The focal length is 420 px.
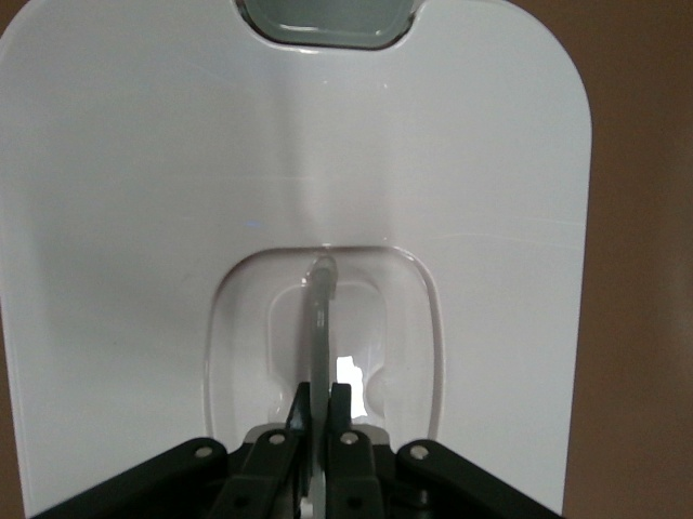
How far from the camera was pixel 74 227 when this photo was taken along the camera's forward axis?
14.9cm

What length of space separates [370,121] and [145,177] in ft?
0.290

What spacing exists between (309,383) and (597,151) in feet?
1.087

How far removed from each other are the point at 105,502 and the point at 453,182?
0.157 meters

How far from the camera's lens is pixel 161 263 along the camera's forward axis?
15.8cm

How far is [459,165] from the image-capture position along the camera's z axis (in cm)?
17.8

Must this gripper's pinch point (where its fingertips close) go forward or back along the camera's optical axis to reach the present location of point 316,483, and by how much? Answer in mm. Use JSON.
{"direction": "back", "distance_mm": 33}

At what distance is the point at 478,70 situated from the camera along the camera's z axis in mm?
170

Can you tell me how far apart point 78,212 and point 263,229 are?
65 mm

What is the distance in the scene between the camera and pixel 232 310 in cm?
16.6

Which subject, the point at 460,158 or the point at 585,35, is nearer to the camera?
the point at 460,158

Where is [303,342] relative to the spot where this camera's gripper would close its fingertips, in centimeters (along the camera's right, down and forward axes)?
(-0.8, -3.0, 0.6)

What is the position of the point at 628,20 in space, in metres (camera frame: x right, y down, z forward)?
(0.230, -0.202, 0.345)

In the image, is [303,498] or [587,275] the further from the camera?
[587,275]

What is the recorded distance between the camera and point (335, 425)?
0.129 m

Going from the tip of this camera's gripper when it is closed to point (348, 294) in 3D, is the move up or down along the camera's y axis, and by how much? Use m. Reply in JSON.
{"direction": "up", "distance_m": 0.050}

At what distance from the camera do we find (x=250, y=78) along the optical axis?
0.508 ft

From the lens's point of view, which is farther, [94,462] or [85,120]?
[94,462]

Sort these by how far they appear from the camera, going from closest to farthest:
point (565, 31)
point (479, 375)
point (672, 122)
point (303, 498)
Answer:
point (303, 498) < point (479, 375) < point (565, 31) < point (672, 122)

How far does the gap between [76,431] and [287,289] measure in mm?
100

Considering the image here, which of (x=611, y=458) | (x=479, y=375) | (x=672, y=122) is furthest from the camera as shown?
(x=611, y=458)

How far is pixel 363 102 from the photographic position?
0.167m

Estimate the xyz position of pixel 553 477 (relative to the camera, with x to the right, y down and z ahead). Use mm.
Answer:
(100, 105, 204)

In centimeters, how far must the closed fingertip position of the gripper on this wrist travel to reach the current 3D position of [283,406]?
2.0

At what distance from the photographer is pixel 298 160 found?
16.5 centimetres

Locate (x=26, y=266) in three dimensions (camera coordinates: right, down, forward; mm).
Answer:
(-115, 1, 148)
